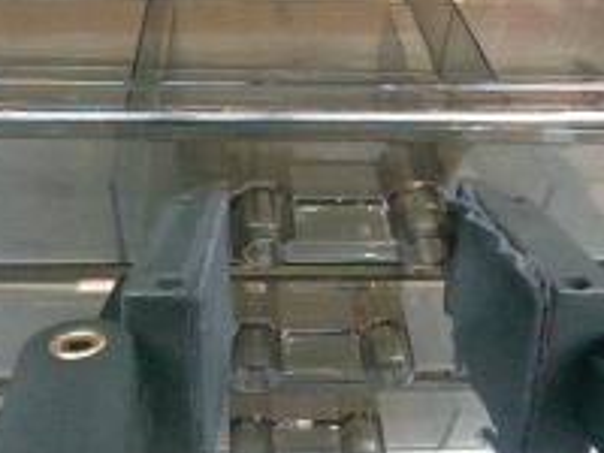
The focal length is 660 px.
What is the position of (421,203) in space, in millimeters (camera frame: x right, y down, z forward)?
(16, -3, 90)

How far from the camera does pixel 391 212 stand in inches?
3.64

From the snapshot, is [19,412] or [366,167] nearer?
[19,412]

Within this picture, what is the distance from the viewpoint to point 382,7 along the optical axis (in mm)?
212

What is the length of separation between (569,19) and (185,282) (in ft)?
0.616

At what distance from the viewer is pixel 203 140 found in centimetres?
8.4

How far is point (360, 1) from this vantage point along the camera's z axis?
21.1 cm

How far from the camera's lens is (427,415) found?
150 mm

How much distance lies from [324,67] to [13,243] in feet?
0.494

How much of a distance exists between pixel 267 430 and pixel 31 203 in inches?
3.00

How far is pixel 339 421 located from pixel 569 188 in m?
0.076

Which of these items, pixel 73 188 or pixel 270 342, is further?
pixel 270 342

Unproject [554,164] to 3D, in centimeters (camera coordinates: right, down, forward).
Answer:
(3.5, -0.9, 9.2)

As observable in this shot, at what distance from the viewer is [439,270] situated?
0.333 ft

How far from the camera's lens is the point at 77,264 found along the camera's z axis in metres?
0.097

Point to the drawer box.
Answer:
[276, 80]

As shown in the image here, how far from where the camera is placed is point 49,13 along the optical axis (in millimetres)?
204

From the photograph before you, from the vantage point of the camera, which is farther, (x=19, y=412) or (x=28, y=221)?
(x=28, y=221)
